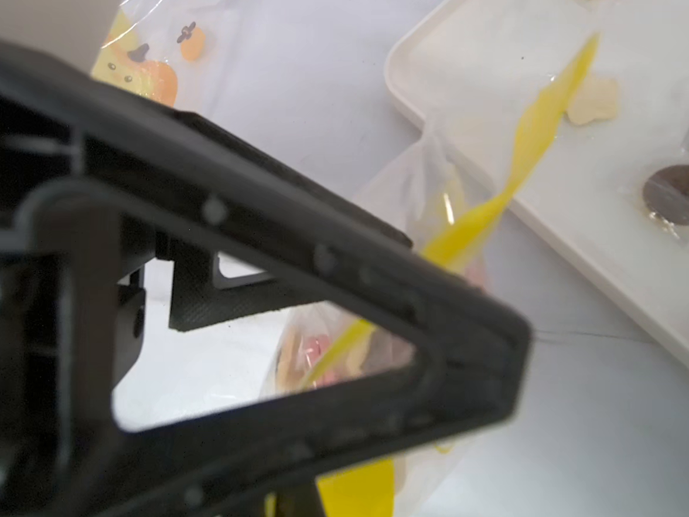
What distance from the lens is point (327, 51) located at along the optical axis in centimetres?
31.0

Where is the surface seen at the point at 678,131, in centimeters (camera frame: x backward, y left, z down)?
(-25.3, -17.7, -6.6)

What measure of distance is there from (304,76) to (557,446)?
10.75 inches

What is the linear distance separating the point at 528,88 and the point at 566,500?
0.215 metres

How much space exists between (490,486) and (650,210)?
160 mm

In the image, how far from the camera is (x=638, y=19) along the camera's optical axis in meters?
0.272

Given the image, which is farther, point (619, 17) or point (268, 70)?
point (268, 70)

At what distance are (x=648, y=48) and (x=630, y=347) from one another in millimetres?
164

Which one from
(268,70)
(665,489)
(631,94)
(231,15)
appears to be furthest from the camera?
(231,15)

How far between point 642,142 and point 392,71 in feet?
0.486

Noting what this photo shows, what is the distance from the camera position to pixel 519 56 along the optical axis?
278 mm

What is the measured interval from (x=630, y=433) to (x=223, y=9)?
401mm

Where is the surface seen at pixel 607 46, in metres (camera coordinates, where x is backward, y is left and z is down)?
(-0.272, -0.156, -0.122)

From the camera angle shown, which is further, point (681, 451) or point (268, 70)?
point (268, 70)

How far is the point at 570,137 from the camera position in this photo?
261 millimetres

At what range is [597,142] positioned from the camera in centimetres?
25.8

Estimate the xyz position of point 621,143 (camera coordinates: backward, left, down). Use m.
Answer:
(-0.256, -0.152, -0.062)

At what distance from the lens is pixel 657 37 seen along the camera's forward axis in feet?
0.880

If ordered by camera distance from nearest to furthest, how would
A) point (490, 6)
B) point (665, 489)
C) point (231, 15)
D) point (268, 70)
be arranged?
point (665, 489), point (490, 6), point (268, 70), point (231, 15)

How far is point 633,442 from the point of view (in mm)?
228

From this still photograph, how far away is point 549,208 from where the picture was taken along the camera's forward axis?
0.834ft

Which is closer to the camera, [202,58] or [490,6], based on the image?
[490,6]

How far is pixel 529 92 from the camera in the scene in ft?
0.893
